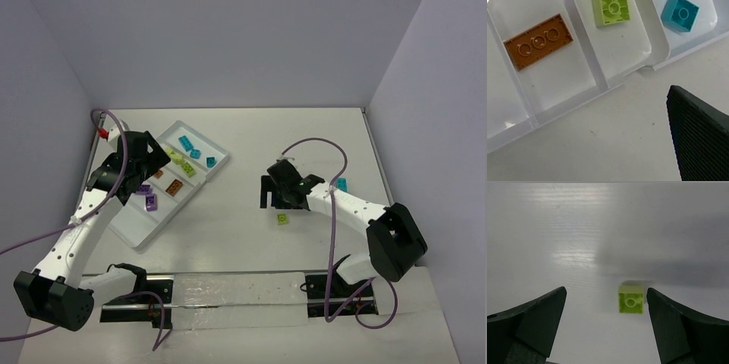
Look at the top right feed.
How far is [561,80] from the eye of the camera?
36.6 centimetres

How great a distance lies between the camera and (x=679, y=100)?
0.447 feet

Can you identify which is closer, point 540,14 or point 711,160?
point 711,160

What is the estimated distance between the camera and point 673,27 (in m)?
0.404

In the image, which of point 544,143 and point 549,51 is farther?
point 544,143

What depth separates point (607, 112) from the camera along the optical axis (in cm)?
39.7

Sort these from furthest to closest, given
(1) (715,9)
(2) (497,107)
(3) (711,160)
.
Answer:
(1) (715,9)
(2) (497,107)
(3) (711,160)

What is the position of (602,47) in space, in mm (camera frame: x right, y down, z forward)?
(-7, -48, 380)

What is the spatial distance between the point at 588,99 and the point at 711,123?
0.282 m

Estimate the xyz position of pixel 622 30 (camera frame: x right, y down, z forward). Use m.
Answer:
(0.016, -0.068, 0.388)

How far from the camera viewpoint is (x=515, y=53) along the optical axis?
33.4cm

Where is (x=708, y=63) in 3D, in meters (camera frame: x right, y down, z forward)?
(0.127, -0.035, 0.447)

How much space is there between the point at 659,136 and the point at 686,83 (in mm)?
72

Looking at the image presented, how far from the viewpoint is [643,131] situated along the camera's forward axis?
41.9cm

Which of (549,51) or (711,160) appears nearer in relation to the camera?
(711,160)

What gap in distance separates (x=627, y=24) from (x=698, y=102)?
273mm

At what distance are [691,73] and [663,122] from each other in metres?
0.071

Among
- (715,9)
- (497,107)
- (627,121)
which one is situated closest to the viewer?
(497,107)

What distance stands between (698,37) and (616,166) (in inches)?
7.18

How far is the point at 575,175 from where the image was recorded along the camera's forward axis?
0.391 metres

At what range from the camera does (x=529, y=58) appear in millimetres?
341

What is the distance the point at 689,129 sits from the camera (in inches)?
4.89

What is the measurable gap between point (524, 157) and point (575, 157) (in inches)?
2.20
